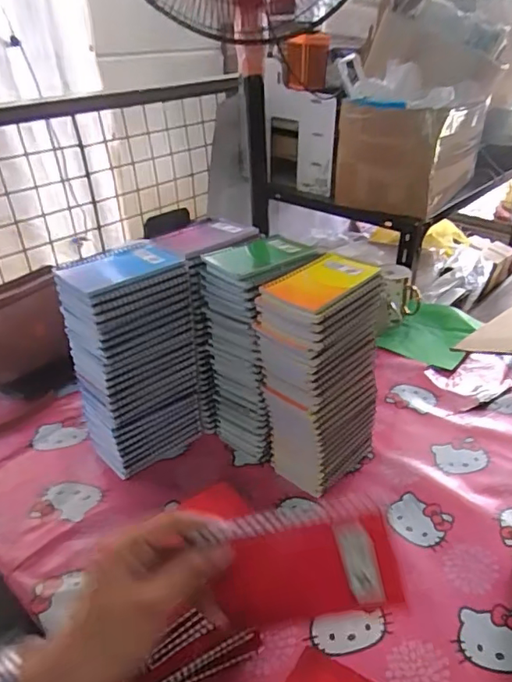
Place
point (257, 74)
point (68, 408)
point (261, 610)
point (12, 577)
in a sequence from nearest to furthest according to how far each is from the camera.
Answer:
point (261, 610)
point (12, 577)
point (68, 408)
point (257, 74)

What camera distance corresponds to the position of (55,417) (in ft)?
2.867

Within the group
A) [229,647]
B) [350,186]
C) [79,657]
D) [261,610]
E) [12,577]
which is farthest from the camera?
[350,186]

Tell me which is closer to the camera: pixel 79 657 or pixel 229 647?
pixel 79 657

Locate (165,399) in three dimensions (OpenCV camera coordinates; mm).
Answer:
(-124, 82, 747)

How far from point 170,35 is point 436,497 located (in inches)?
97.52

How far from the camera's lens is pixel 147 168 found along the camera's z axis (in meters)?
1.232

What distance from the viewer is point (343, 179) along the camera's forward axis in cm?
120.6

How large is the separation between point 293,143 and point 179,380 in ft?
2.524

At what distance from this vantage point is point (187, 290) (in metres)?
0.696

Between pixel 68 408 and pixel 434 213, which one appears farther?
pixel 434 213

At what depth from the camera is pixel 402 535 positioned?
2.084 ft

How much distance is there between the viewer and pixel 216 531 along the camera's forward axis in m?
0.355

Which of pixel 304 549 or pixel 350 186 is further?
pixel 350 186

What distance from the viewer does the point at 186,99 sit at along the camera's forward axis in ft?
4.040

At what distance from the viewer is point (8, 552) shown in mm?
661

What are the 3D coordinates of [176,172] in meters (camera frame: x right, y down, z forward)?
(-0.181, -0.388, 1.292)

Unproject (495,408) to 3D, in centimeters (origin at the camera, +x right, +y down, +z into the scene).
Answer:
(39.1, 11.0, 82.6)

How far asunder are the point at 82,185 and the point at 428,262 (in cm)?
83.6

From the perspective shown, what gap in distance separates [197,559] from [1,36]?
1.796 m

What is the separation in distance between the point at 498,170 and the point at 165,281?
3.840 feet

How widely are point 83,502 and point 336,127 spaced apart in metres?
0.910

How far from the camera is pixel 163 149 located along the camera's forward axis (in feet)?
4.128
